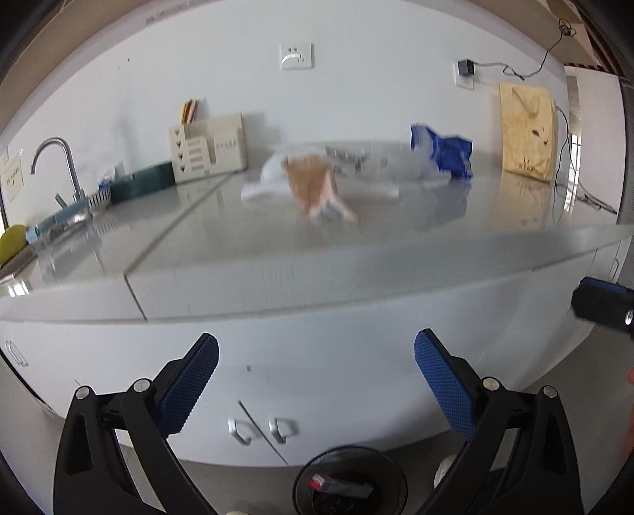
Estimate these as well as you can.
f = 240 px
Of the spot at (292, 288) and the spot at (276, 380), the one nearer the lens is the spot at (292, 288).
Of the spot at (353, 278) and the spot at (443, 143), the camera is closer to the spot at (353, 278).
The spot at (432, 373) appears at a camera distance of 9 cm.
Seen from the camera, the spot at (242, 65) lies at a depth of 51 cm.
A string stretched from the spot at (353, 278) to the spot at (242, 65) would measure 72 cm.
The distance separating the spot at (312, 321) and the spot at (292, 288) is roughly 4 cm.
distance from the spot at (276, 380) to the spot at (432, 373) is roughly 21 cm
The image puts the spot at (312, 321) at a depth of 20 cm.
